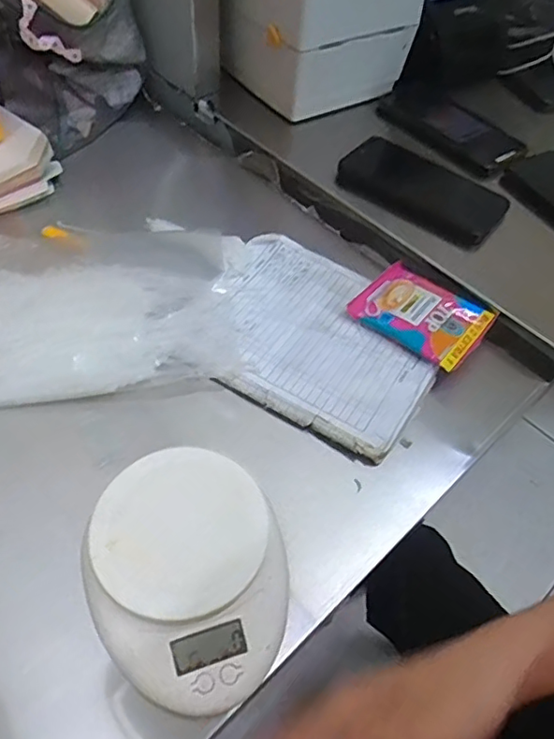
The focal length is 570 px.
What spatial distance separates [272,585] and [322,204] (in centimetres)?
40.1

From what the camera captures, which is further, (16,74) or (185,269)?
(16,74)

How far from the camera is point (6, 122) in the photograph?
603mm

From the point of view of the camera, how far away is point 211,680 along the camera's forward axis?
12.42 inches

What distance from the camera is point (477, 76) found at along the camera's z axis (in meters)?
0.75

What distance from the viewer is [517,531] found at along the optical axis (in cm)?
130.2

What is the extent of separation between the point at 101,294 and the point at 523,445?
1.18 meters

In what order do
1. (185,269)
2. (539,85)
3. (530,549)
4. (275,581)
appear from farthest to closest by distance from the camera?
1. (530,549)
2. (539,85)
3. (185,269)
4. (275,581)

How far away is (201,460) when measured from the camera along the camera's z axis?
0.38 m

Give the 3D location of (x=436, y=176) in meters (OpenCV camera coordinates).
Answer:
(0.166, -0.201, 0.593)

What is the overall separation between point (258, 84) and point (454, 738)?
0.66 metres

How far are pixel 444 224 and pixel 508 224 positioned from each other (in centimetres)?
6.9

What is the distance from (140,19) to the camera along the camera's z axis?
0.67m

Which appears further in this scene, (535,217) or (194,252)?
(535,217)

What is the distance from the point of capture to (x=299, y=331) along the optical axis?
0.48m

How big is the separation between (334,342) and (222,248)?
13.5 centimetres

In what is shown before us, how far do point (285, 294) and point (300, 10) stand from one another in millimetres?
292

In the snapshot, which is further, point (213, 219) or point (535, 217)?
point (213, 219)

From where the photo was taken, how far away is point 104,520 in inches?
13.73

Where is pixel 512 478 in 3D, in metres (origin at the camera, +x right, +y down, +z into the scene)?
(0.552, 0.256, 1.337)

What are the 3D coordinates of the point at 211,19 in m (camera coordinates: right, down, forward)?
(-0.071, -0.381, 0.620)

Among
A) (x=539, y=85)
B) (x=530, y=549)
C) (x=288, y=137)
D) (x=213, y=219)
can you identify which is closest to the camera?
(x=288, y=137)

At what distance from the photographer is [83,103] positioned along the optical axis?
646 mm
